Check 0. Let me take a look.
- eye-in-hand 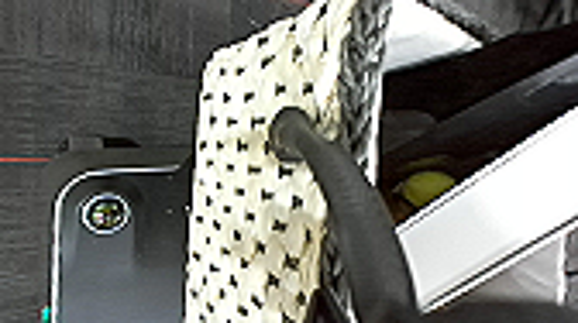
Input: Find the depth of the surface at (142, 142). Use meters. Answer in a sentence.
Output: I'd estimate 0.671 meters.
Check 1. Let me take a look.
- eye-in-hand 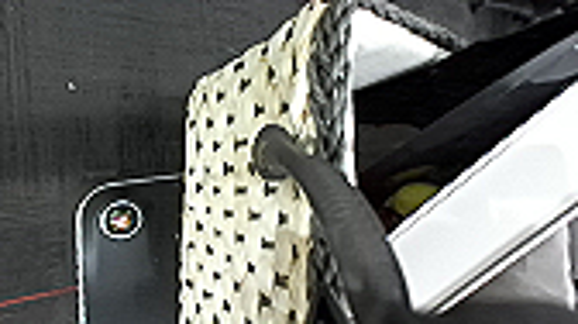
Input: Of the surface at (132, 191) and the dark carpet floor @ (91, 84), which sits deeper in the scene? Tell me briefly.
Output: Looks like the dark carpet floor @ (91, 84).
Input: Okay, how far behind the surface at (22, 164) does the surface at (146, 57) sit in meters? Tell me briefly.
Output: 0.140 meters behind.
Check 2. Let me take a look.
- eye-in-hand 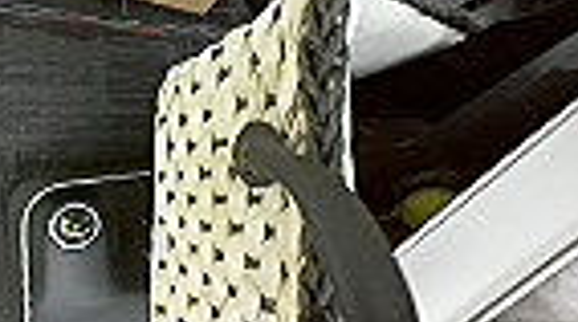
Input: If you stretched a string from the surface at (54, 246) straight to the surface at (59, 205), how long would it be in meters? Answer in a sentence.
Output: The distance is about 0.048 meters.
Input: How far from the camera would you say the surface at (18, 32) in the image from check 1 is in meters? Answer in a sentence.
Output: It's 0.616 meters away.
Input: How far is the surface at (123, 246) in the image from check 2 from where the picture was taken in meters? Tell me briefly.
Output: 0.449 meters, roughly.
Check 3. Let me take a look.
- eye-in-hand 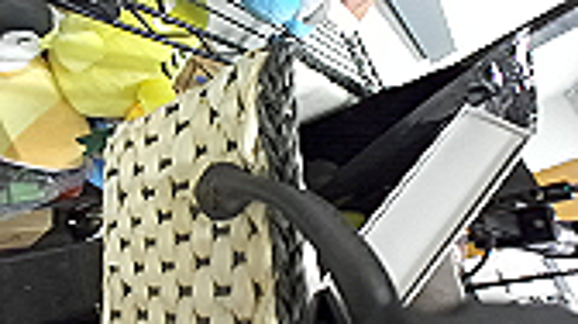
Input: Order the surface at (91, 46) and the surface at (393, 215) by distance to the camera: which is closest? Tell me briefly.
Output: Looks like the surface at (393, 215).
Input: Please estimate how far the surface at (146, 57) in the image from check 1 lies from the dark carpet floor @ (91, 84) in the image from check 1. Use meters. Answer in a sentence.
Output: They're about 0.142 meters apart.
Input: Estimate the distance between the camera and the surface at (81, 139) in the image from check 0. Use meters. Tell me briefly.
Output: 0.543 meters or so.
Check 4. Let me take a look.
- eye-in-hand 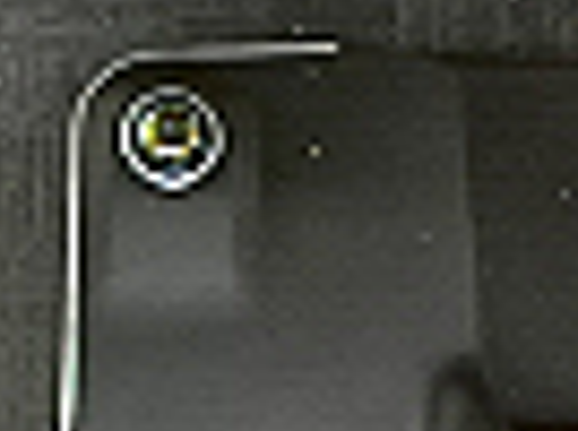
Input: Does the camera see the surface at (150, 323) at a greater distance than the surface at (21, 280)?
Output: no
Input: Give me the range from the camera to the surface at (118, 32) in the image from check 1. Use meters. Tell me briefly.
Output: 0.712 meters from the camera.
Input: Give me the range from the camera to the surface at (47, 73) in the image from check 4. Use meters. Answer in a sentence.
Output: It's roughly 0.694 meters from the lens.
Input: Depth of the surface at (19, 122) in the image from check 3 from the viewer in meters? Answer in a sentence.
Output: The camera is 0.404 meters from the surface at (19, 122) in the image from check 3.
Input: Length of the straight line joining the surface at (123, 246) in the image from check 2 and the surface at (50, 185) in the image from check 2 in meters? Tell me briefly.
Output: Roughly 0.115 meters in a straight line.
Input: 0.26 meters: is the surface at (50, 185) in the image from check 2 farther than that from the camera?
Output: yes
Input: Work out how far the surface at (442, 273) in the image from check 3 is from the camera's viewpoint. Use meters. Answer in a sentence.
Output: I'd estimate 0.364 meters.
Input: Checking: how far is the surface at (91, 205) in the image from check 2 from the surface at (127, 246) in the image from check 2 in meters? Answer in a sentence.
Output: It comes to 0.068 meters.
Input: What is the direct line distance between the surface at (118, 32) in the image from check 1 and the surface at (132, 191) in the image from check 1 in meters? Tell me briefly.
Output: Roughly 0.459 meters.
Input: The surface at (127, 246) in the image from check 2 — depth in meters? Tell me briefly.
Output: About 0.452 meters.
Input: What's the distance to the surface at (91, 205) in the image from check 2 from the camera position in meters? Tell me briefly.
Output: 0.439 meters.
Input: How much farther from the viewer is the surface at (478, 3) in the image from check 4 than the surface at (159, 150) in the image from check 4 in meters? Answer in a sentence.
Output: The gap is 0.342 meters.
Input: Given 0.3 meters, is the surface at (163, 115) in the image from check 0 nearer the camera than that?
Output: no
